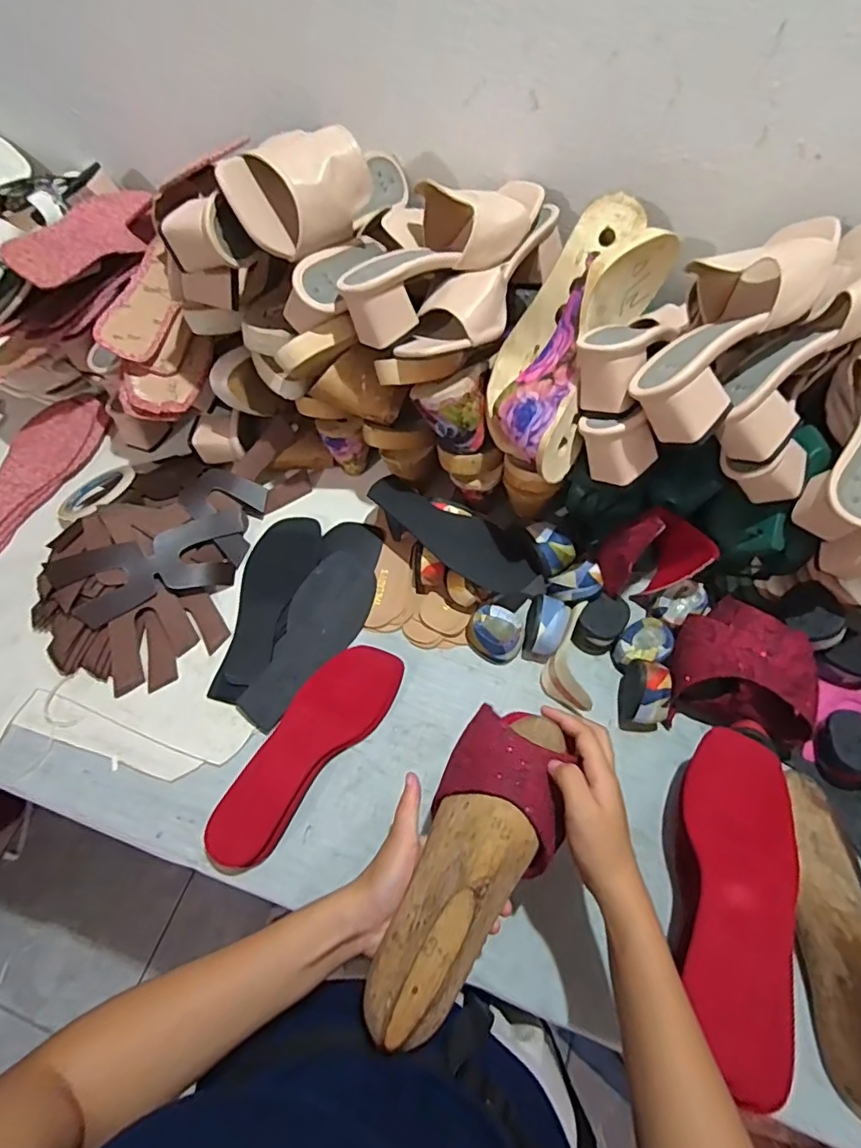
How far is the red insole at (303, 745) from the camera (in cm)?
56.0
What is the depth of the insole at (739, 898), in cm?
45.2
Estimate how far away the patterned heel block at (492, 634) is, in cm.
61.9
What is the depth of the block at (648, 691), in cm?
57.3
